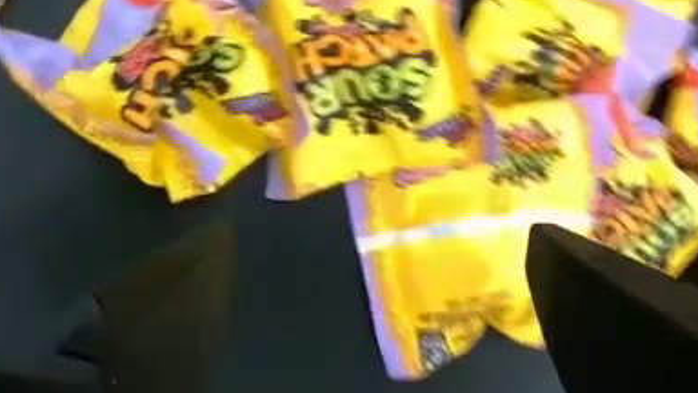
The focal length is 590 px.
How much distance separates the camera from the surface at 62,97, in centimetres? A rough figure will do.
13 centimetres
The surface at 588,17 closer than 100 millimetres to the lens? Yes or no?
no
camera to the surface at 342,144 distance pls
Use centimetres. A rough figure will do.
16 centimetres
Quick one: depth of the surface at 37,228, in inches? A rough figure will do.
6 inches
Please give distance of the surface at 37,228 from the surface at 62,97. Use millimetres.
42 millimetres
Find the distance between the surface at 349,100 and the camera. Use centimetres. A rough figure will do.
16 centimetres
